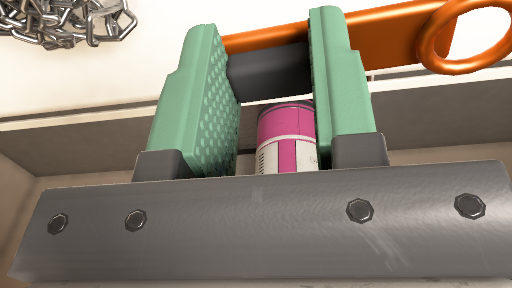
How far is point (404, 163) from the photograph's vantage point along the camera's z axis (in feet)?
5.814

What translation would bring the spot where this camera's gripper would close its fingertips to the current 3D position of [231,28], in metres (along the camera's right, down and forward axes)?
(-0.031, -0.091, 0.243)

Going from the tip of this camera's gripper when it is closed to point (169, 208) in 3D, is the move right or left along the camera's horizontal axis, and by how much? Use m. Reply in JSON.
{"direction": "left", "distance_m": 0.023}

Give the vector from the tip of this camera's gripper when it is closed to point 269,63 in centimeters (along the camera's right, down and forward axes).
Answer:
(-0.1, 0.4, -1.0)

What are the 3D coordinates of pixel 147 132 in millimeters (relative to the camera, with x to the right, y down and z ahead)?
(-547, -58, 1776)

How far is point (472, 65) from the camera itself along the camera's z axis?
4.79 inches

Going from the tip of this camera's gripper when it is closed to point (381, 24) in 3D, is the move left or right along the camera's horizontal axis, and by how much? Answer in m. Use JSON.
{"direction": "right", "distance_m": 0.035}

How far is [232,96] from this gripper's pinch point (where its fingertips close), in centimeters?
1.9

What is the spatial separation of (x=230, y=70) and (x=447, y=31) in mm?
73

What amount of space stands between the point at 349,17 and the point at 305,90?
0.091 feet

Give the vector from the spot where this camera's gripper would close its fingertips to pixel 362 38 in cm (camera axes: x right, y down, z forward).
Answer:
(3.1, -0.5, -0.9)

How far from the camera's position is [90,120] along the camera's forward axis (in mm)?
506

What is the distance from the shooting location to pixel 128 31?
0.327 m

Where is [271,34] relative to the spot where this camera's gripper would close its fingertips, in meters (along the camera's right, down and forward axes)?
(0.000, -0.007, -0.008)

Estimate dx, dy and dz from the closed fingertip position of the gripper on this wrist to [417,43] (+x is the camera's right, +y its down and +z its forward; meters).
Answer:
(0.048, -0.002, -0.011)

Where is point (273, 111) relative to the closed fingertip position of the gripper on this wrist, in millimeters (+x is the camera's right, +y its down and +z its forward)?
(50, -72, 983)

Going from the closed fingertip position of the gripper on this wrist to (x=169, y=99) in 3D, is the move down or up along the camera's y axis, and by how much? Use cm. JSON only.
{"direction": "down", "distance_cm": 1.8}

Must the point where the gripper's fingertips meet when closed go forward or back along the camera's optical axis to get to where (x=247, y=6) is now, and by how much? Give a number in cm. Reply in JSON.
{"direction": "forward", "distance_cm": 22.1}

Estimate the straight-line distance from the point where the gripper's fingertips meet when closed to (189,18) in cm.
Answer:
26.5
